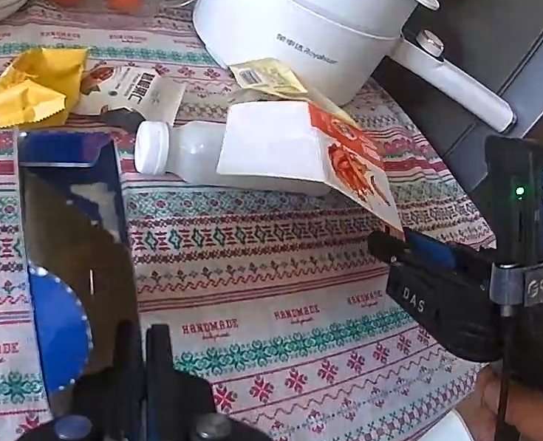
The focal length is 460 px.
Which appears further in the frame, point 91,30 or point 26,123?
point 91,30

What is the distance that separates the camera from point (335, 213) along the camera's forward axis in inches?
16.07

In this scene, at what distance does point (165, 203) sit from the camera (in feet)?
1.066

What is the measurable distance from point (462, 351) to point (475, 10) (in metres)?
0.582

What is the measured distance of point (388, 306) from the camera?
37.3 cm

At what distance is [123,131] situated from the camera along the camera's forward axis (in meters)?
0.347

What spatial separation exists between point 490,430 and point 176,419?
0.696ft

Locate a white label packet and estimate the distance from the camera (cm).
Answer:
(132, 91), 33.7 cm

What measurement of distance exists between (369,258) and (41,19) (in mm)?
389

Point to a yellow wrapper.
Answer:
(36, 84)

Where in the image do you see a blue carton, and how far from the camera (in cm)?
(73, 232), 12.1 cm

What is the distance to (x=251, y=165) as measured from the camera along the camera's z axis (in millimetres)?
294

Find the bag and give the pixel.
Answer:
(309, 136)

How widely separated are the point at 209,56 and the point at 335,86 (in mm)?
137

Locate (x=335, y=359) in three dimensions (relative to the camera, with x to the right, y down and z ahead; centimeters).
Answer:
(5.0, 9.8, 31.8)

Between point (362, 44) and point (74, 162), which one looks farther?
point (362, 44)

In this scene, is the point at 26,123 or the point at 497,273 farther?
the point at 26,123

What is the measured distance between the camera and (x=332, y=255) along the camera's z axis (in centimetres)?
37.5

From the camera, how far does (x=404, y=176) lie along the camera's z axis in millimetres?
499

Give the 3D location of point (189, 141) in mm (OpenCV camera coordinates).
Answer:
(-57, -57, 318)

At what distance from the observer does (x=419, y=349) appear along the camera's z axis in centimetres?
36.3

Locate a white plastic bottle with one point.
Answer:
[184,143]
